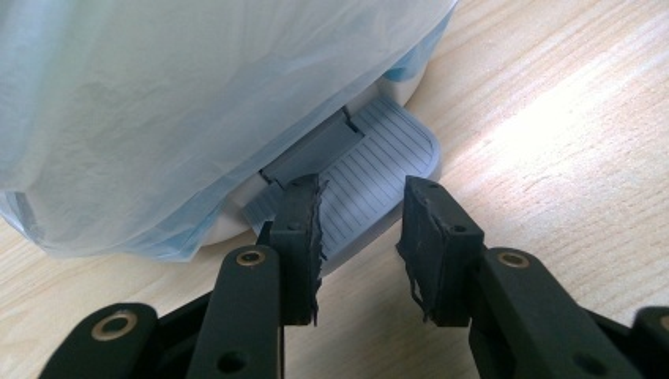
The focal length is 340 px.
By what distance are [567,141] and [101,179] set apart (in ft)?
0.42

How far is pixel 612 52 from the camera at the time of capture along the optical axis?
11.6cm

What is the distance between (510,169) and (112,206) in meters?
0.11

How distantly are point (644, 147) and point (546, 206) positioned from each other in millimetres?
32

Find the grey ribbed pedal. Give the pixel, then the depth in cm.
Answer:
(387, 158), 11.3 cm

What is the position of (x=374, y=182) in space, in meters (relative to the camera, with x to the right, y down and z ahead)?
(0.014, -0.002, 0.111)

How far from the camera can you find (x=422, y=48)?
0.355ft

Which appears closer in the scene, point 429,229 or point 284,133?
point 429,229

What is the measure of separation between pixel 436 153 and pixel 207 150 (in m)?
0.07

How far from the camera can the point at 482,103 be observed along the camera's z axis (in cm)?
12.6

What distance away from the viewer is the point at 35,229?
2.95 inches

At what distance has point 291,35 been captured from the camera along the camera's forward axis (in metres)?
0.07

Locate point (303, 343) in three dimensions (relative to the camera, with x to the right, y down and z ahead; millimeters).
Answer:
(-9, 48, 105)

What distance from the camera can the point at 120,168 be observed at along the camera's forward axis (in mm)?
71

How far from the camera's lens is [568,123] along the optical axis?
10.9cm

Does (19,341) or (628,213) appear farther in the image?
(19,341)

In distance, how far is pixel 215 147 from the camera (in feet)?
0.28
